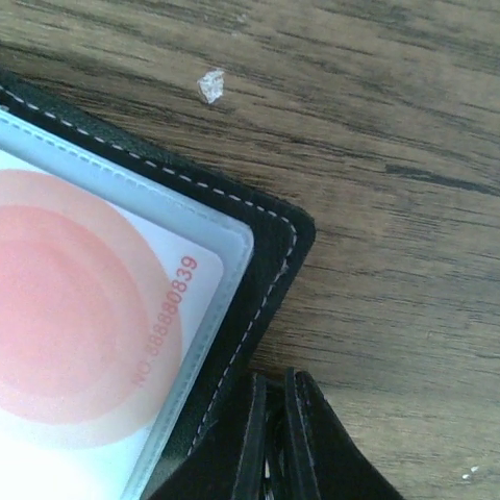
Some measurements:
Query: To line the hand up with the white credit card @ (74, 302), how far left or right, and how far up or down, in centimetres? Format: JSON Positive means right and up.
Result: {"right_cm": -3.9, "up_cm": 2.9}
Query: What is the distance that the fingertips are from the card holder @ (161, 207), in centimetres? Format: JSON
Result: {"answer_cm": 5.1}
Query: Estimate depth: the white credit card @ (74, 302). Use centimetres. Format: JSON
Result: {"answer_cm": 7.8}
